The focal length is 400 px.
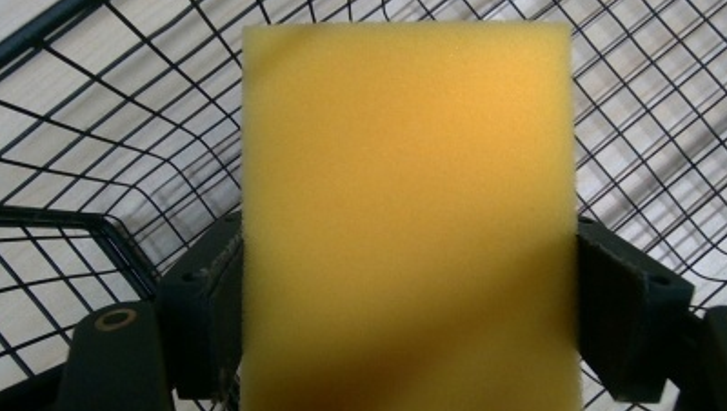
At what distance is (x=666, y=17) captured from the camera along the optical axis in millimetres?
143

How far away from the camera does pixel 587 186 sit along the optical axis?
0.14 metres

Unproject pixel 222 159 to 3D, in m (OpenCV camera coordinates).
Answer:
(-0.049, -0.016, 0.138)

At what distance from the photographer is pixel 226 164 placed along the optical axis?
13.8 centimetres

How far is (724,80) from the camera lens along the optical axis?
0.466ft

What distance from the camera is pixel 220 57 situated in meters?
0.14

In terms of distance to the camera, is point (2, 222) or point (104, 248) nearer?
point (2, 222)

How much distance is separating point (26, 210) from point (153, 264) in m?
0.04

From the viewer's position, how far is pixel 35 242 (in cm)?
10.2

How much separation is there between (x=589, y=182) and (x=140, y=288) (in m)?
0.16

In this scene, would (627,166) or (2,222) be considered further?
(627,166)

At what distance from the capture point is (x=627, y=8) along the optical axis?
0.14 m

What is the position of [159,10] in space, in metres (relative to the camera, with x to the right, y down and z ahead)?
(-0.074, -0.071, 0.143)

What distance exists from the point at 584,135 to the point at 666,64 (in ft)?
0.14

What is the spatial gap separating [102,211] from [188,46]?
0.07 metres

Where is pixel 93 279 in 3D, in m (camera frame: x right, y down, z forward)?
(-0.093, 0.025, 0.136)

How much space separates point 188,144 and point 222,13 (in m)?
0.05

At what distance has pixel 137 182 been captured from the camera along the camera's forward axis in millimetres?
133

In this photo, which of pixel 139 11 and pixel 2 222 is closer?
pixel 2 222

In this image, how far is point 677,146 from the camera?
13.9 cm

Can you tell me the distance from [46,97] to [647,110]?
0.22 metres
